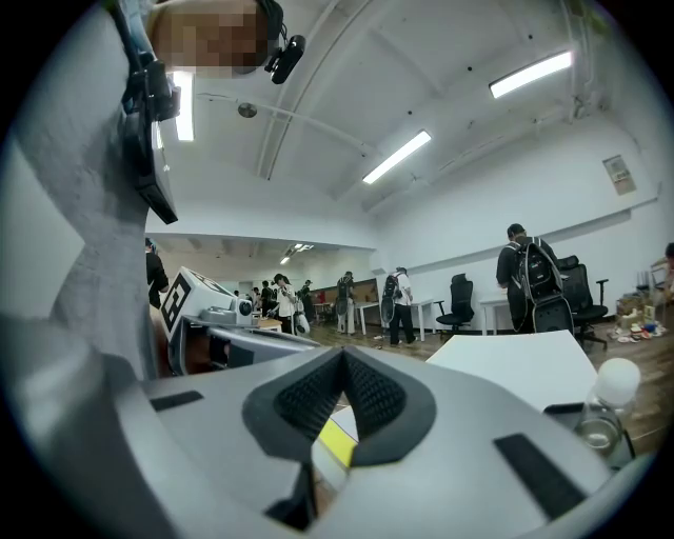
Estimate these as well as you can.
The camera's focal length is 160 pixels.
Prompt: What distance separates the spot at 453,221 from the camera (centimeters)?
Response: 259.6

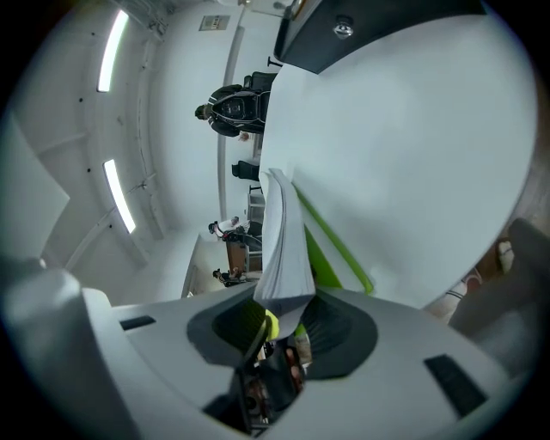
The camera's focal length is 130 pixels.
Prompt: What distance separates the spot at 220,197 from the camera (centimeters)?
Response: 319.2

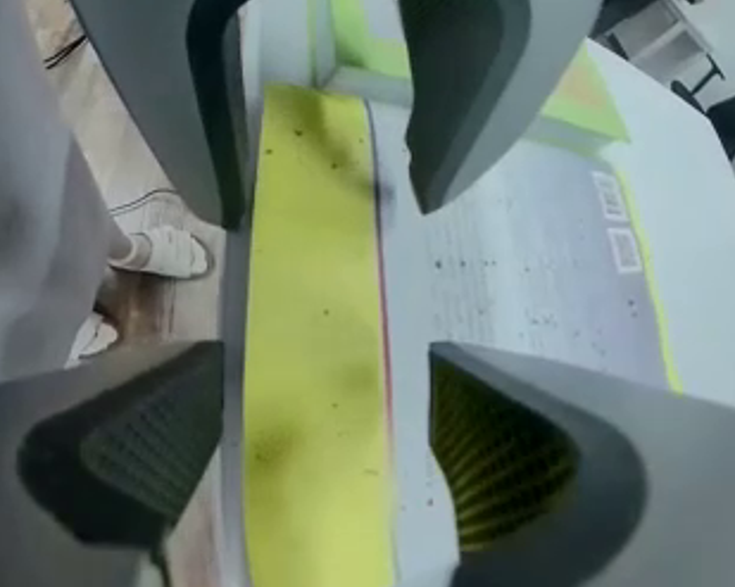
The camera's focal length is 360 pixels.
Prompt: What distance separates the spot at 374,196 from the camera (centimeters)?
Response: 13.3

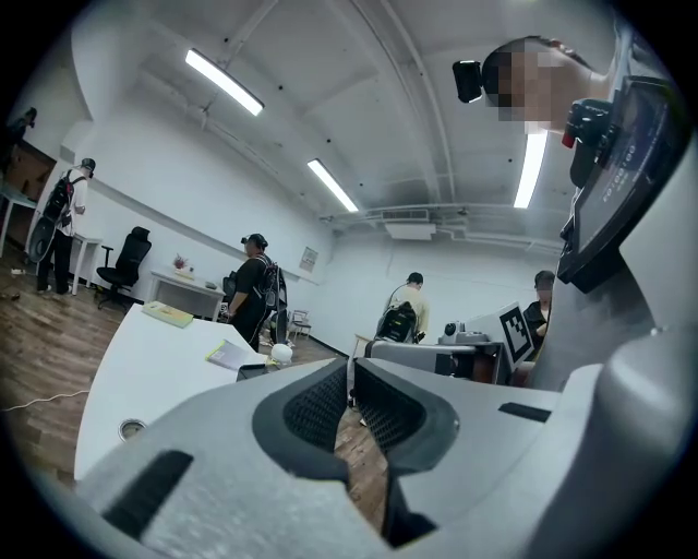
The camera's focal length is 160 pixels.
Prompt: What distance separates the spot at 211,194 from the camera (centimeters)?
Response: 216.1

